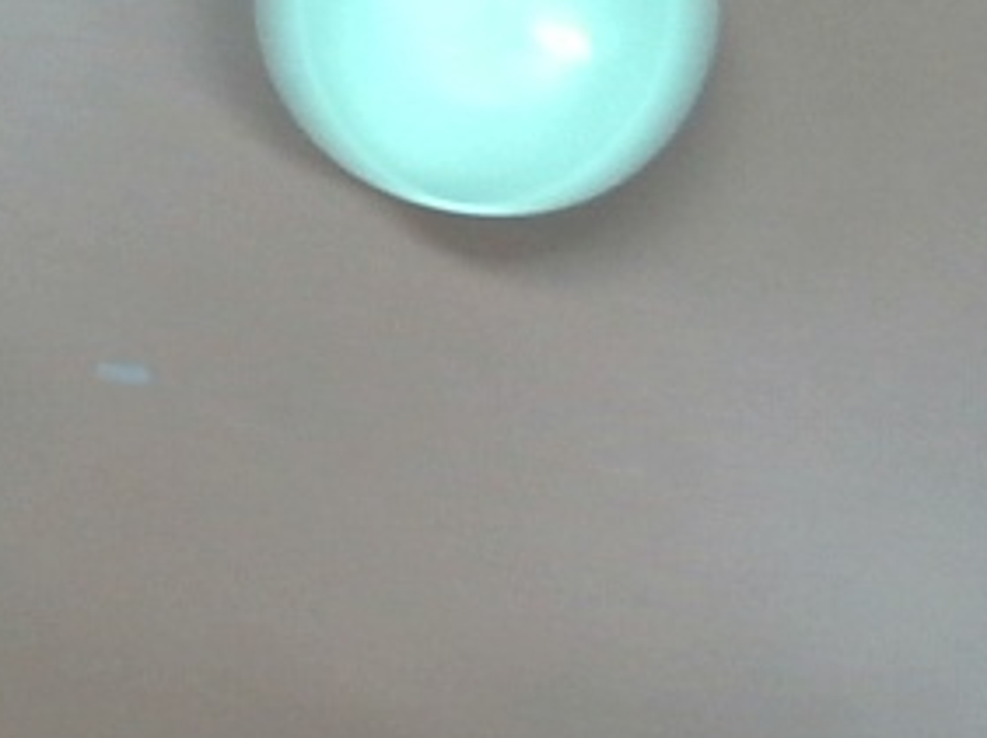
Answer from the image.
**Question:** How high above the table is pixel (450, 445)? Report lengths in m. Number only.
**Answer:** 0.000

